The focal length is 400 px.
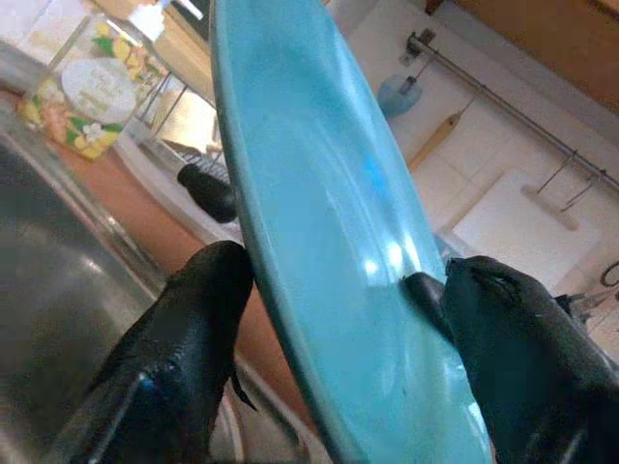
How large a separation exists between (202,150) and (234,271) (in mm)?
478

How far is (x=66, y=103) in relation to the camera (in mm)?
343

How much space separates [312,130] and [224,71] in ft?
0.359

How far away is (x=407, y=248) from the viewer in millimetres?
235

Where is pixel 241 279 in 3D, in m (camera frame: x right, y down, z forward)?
(-0.016, 0.010, 0.086)

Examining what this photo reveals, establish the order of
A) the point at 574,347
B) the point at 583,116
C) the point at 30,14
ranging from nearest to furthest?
the point at 574,347 < the point at 30,14 < the point at 583,116

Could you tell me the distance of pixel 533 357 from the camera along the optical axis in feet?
0.217

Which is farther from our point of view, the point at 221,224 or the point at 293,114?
the point at 221,224

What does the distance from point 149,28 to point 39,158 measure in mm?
160

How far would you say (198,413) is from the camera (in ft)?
0.217

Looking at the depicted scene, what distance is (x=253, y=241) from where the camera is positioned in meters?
0.074

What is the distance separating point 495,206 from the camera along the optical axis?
79.9cm

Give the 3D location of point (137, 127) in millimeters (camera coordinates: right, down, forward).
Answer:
(-225, -137, 496)

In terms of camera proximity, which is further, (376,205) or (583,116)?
(583,116)

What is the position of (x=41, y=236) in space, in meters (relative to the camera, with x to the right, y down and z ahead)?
(-0.197, 0.002, 0.280)

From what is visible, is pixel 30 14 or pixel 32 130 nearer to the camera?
pixel 32 130

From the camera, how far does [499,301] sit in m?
0.077

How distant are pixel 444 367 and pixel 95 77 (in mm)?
365

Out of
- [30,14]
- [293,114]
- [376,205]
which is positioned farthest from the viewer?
[30,14]

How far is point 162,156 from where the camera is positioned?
476 millimetres

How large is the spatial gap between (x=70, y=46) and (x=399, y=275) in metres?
0.341

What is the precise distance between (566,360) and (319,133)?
0.490ft

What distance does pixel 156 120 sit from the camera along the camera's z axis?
1.701 feet
